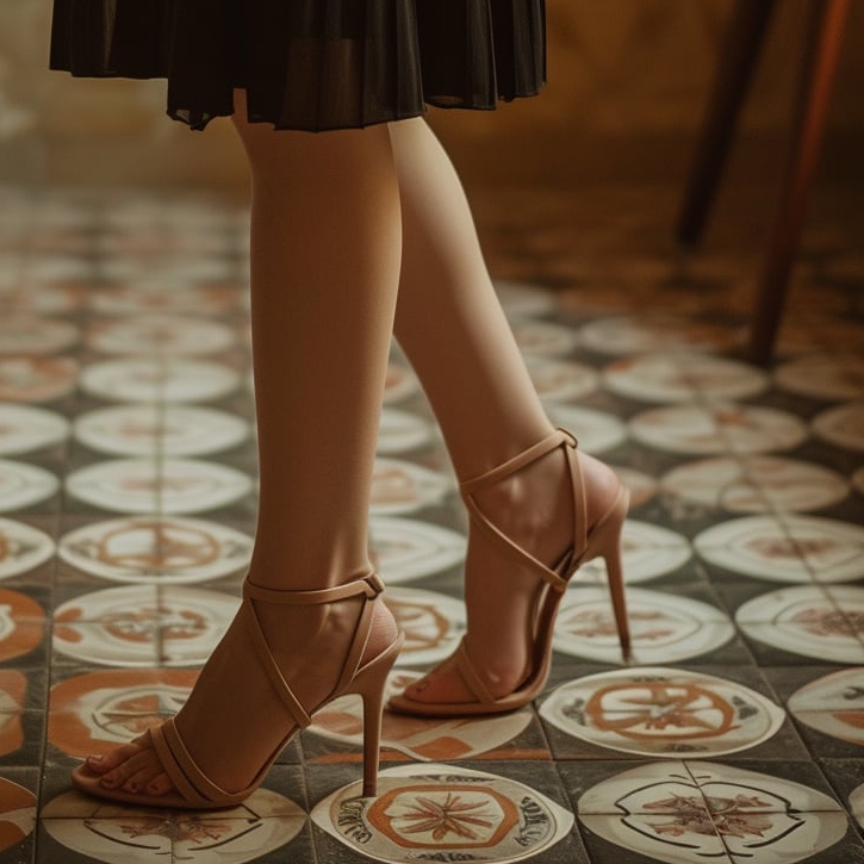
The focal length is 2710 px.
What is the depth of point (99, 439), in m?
2.160
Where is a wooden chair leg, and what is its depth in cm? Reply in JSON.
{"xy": [748, 23], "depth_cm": 271.5}
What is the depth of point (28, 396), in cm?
226.8
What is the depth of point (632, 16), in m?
3.103
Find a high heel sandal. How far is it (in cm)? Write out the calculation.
Location: (346, 684)
Edges: (109, 800), (401, 633)
Span in pixels = sqrt((401 - 109)**2 + (800 - 633)**2) = 336 px
Actual span ~ 19.4 cm
Distance = focal length * actual span / span in pixels = 2710 * 19.4 / 336 = 156.5 cm
